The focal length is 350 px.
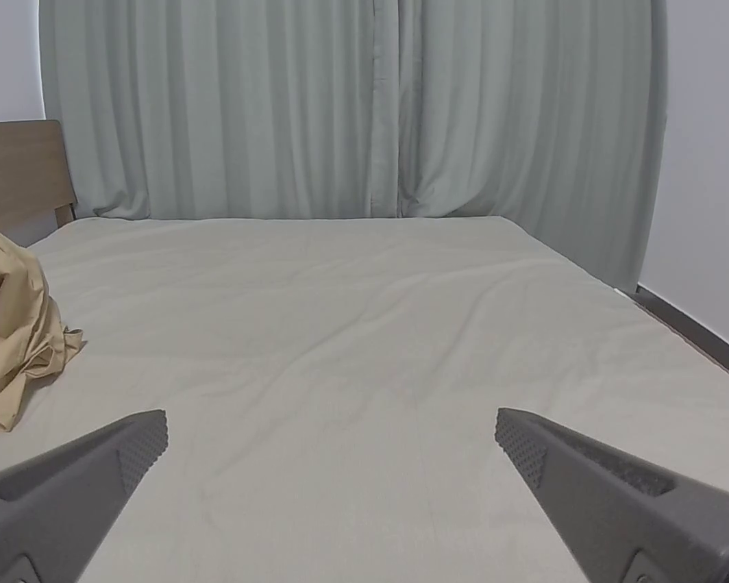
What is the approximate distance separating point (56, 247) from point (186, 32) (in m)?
0.960

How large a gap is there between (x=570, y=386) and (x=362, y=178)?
113.1 centimetres

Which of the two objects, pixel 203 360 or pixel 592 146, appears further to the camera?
pixel 592 146

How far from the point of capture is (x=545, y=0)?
104.6cm

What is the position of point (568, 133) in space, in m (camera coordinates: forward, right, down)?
(1.309, 0.883, -0.637)

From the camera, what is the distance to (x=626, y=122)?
1260 millimetres

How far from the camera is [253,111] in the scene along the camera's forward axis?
122.8cm

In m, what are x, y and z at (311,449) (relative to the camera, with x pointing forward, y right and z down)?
(0.428, -0.063, 0.197)

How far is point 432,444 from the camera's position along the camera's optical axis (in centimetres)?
44.0

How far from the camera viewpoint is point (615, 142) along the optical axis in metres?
1.299

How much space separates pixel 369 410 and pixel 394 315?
27.3 centimetres

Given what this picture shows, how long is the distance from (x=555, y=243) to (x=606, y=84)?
0.736 m

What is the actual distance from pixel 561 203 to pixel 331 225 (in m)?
1.014

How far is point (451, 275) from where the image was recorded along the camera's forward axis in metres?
0.924

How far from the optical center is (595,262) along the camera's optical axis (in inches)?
60.84

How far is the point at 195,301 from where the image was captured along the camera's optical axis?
754mm

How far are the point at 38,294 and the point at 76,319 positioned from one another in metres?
0.196

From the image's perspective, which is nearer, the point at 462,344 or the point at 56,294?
the point at 462,344

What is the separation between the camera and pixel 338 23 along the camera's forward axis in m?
1.099

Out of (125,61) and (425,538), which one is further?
(125,61)

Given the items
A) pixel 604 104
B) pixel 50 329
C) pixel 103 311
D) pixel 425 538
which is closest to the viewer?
pixel 425 538

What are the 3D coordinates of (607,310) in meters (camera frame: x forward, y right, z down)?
(0.752, 0.565, 0.059)

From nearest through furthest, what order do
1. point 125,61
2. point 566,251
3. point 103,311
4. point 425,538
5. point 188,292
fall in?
point 425,538, point 103,311, point 188,292, point 125,61, point 566,251
